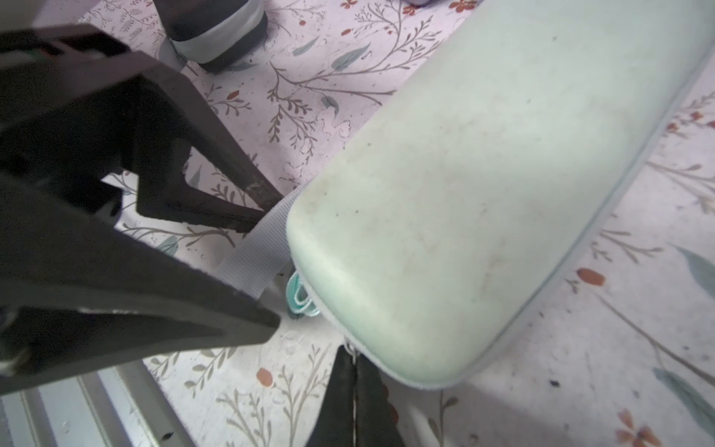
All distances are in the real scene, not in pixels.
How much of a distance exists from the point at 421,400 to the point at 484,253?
0.06 meters

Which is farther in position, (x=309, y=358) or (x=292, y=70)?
(x=292, y=70)

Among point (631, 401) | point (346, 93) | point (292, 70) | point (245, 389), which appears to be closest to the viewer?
point (631, 401)

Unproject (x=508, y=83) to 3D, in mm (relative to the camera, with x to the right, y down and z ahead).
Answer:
(58, -48, 94)

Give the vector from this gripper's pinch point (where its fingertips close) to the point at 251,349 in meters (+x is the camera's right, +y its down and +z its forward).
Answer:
(-0.049, 0.007, 0.022)

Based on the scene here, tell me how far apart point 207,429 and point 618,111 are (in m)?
0.19

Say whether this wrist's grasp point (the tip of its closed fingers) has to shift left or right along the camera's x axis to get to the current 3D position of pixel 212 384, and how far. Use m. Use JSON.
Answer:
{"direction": "left", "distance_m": 0.067}

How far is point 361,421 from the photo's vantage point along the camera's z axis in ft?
0.20

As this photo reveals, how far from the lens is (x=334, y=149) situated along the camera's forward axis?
15.1cm

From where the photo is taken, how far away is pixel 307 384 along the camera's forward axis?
0.10m

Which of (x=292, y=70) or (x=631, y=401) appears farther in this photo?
(x=292, y=70)

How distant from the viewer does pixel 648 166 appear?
4.04 inches

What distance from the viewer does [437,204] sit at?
0.270 feet

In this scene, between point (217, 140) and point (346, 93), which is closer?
point (217, 140)

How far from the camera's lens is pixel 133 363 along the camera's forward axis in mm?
131

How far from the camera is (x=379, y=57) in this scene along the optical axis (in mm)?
173

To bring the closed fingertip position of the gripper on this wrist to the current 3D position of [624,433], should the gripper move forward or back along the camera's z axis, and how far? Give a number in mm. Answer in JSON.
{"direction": "back", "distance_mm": 18}

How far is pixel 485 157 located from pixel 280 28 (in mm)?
225

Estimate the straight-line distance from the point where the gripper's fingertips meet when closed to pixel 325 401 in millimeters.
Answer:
29

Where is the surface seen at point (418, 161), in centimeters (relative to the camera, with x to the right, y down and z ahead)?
(2.3, -1.9, 9.1)

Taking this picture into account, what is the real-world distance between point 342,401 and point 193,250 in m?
0.13

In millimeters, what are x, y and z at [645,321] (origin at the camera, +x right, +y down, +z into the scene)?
(99, 33, 85)

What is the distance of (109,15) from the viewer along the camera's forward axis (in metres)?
0.36

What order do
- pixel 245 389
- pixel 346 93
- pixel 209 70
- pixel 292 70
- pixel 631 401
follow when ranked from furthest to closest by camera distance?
pixel 209 70, pixel 292 70, pixel 346 93, pixel 245 389, pixel 631 401

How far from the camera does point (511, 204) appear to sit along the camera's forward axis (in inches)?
3.08

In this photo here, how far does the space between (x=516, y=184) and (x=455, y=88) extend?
44 millimetres

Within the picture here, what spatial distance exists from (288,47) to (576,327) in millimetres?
246
